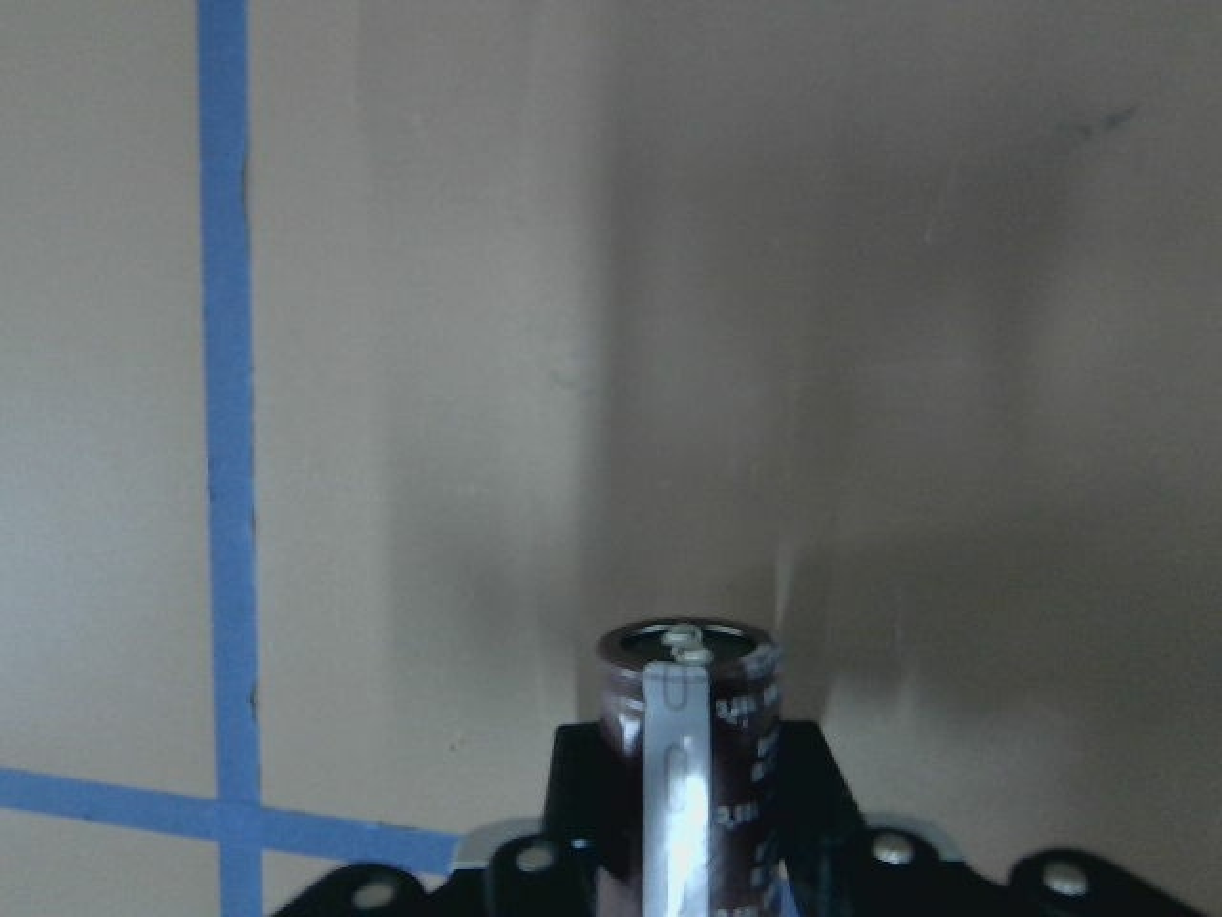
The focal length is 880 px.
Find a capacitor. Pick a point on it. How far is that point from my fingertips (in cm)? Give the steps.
Where the fingertips would meet: at (684, 779), depth ≈ 16.0 cm
Capacitor: at (690, 725), depth ≈ 12.9 cm
Ahead = object depth − fingertip depth = 12.9 − 16.0 = -3.1 cm
Right of the fingertips ≈ -0.1 cm
Down from the fingertips ≈ -1.9 cm
Total distance = √(ahead² + right² + down²) = √((-3.1)² + (-0.1)² + (-1.9)²) = 3.6 cm
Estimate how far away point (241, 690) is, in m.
0.18
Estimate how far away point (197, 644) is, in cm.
18.2
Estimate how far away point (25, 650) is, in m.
0.19
